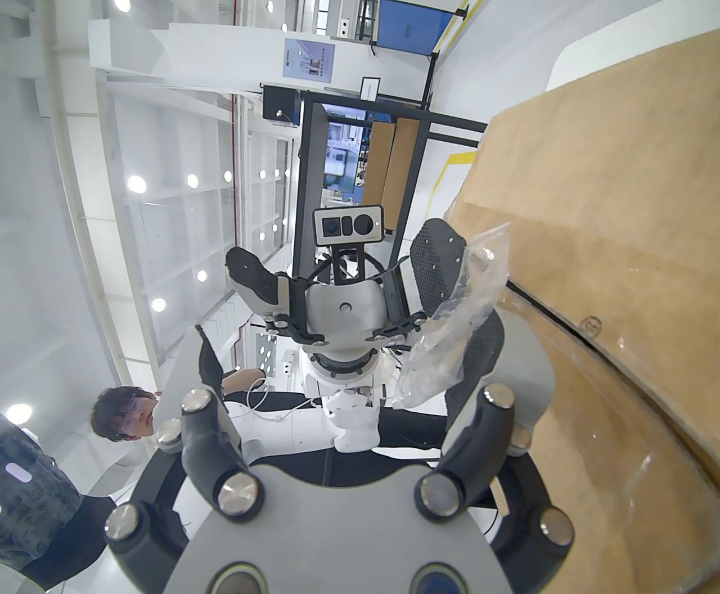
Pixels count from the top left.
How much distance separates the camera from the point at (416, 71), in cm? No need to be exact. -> About 314 cm from the camera.
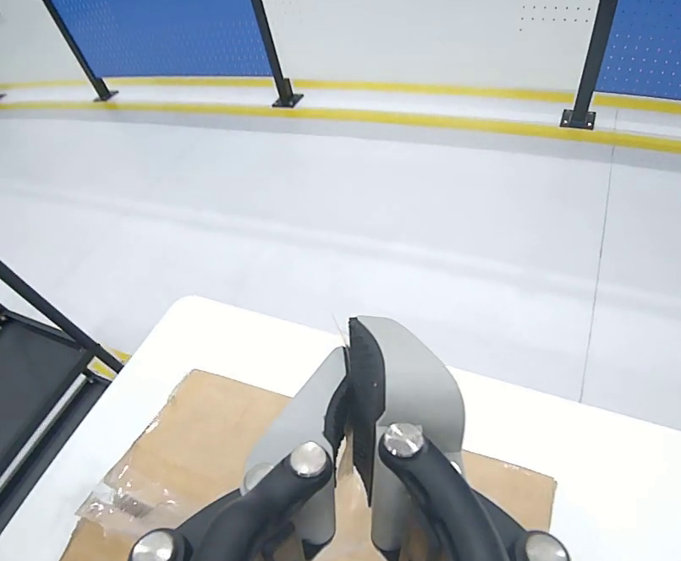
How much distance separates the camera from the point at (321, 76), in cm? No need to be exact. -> About 219 cm from the camera.
